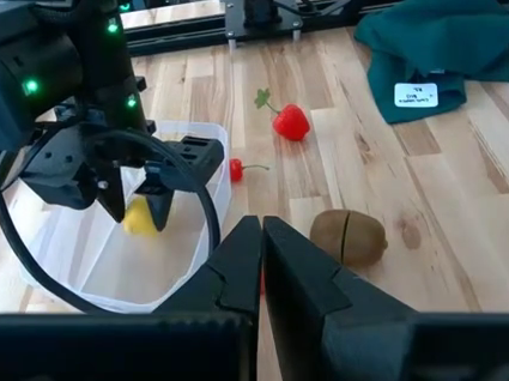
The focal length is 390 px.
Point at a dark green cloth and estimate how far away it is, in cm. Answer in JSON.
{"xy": [448, 32], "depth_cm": 50.0}
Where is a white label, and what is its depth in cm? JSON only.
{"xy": [413, 95], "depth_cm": 50.0}
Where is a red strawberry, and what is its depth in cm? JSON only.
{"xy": [291, 122], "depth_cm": 46.9}
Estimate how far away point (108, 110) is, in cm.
27.4
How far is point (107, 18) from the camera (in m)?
0.246
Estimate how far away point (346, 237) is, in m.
0.337
